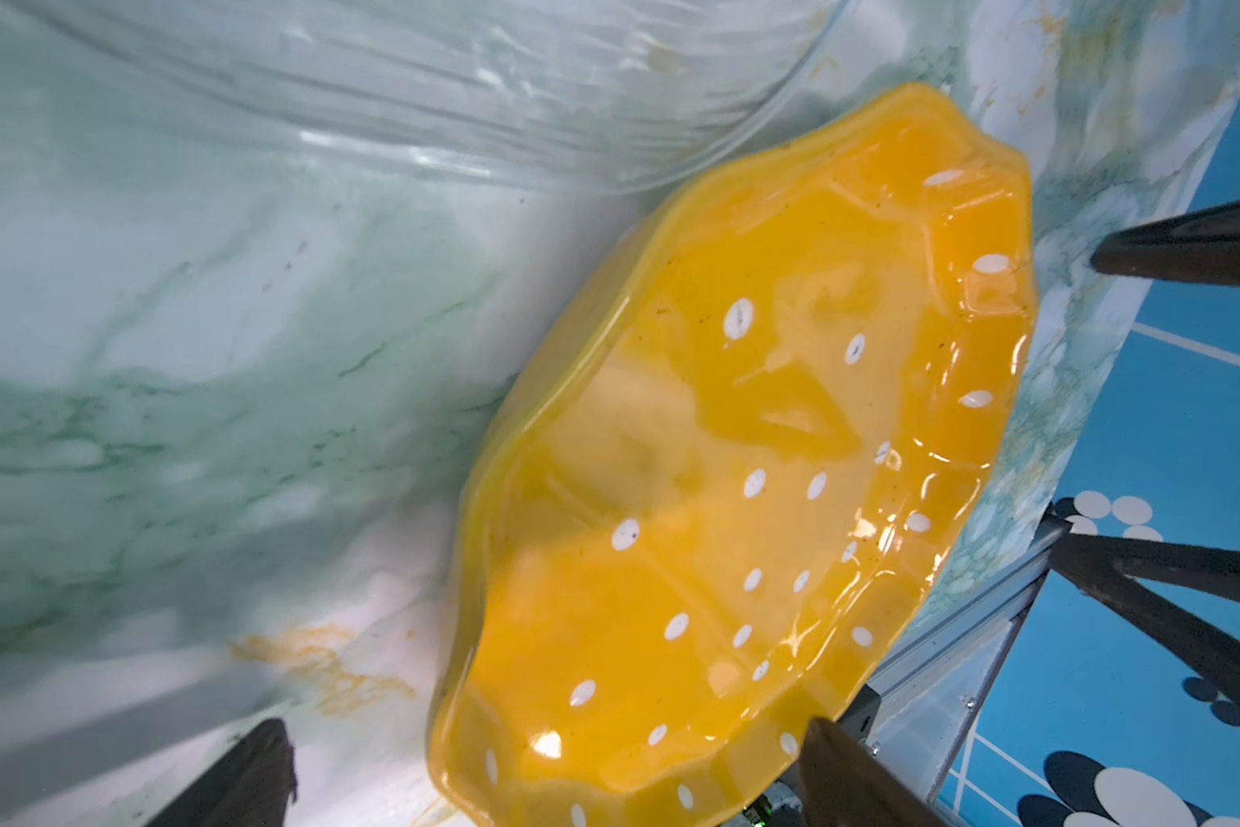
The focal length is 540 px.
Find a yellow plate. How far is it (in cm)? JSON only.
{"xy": [730, 474], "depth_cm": 13.4}
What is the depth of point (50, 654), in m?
0.081
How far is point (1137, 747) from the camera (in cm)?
36.0
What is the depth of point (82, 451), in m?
0.074
